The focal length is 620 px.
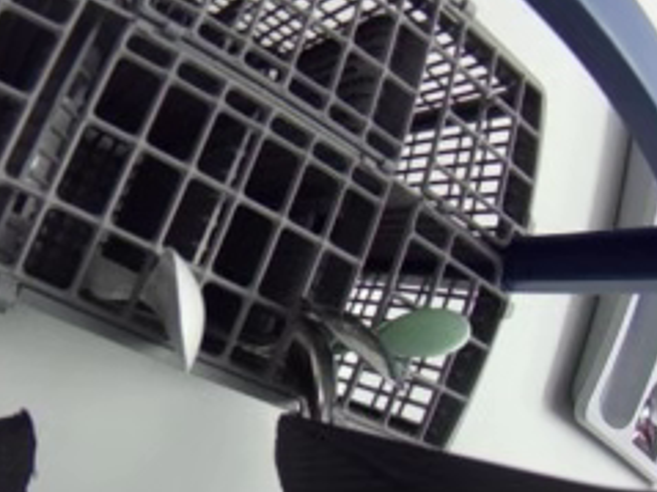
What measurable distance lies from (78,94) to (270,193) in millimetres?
61

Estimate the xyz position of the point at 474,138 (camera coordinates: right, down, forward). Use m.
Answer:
(0.053, -0.038, 0.217)

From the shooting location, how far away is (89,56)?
139 millimetres

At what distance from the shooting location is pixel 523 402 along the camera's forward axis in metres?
0.42

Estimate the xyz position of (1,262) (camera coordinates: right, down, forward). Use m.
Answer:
(-0.071, 0.003, 0.123)

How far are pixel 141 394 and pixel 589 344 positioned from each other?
1.135 feet

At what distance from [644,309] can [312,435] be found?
49.3 cm

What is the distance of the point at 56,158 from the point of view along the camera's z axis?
134 millimetres

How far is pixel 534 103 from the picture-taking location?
0.23m

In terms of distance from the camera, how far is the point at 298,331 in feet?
0.54

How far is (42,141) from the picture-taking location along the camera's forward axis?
13.1cm

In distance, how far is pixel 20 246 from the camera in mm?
128

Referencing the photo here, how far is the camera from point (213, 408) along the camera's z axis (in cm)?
28.4

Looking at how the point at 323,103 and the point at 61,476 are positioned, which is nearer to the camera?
the point at 323,103

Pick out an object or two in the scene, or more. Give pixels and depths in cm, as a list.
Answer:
- green spoon (416, 336): 17.1 cm
- white spoon (177, 306): 13.1 cm

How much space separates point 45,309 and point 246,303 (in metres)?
0.05

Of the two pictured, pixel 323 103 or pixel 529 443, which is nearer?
pixel 323 103
